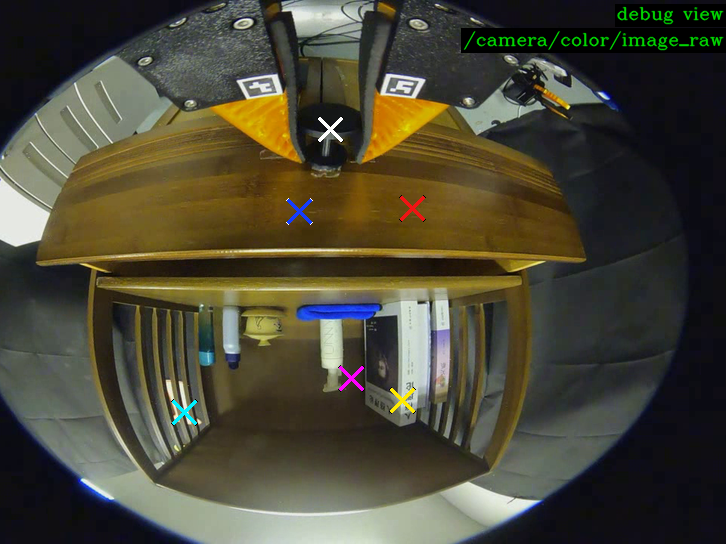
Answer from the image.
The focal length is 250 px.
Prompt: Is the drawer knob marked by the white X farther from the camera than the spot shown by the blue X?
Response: nope

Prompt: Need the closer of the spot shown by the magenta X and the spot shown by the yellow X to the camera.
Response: the spot shown by the yellow X

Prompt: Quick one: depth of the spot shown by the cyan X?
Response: 308 millimetres

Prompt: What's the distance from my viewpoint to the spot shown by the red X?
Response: 137 millimetres

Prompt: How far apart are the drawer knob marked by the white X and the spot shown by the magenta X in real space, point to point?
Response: 577 millimetres

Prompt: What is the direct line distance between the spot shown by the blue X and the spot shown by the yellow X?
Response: 406 millimetres

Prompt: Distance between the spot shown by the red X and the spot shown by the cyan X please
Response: 542 millimetres

